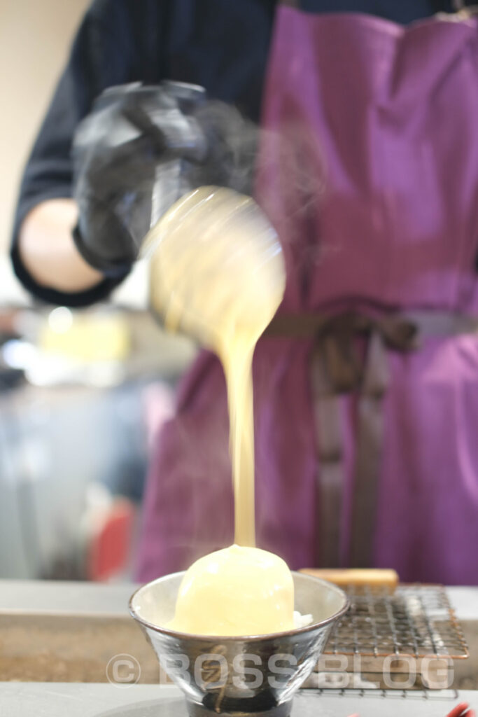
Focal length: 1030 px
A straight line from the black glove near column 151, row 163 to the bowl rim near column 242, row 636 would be 14.2 inches long.
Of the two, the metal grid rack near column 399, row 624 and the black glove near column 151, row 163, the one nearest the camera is the metal grid rack.
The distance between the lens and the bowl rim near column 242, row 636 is 21.1 inches.
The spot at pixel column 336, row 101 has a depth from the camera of 33.5 inches.
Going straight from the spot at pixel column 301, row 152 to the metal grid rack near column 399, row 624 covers 15.5 inches.
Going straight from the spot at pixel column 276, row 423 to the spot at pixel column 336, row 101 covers 10.6 inches.
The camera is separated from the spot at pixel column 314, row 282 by 33.7 inches.
